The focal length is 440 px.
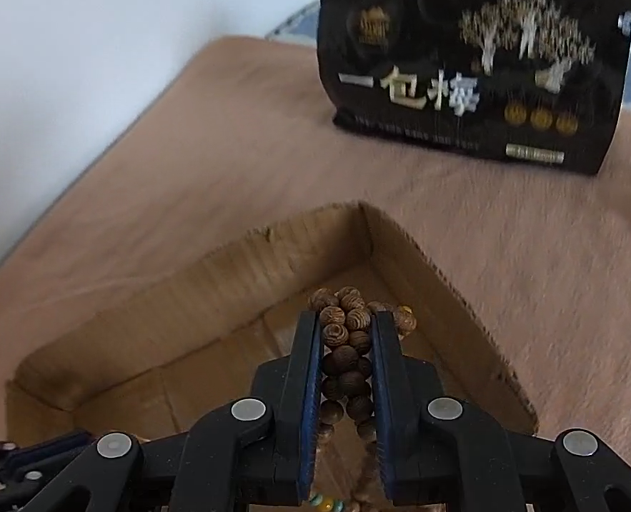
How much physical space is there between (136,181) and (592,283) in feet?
1.304

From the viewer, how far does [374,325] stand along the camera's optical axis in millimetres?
113

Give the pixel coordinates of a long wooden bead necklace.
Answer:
[344,350]

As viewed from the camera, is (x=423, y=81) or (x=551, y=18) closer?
(x=551, y=18)

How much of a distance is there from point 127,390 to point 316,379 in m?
0.229

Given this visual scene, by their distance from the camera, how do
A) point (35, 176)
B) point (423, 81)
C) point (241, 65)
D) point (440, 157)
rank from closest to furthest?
1. point (423, 81)
2. point (440, 157)
3. point (35, 176)
4. point (241, 65)

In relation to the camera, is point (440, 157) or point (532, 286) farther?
point (440, 157)

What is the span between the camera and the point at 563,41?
0.771 feet

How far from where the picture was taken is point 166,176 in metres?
0.394

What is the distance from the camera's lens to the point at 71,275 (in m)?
0.346

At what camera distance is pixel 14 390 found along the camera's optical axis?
8.76 inches

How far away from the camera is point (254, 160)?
38.1 cm

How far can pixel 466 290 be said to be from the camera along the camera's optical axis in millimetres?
269

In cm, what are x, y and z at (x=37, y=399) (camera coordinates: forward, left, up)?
(24.1, 18.6, -10.0)

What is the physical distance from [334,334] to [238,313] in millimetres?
170

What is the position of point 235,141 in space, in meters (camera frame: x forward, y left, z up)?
(0.403, 0.077, 0.108)

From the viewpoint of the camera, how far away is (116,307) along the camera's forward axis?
23.9cm

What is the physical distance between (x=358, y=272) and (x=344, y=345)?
0.570 ft
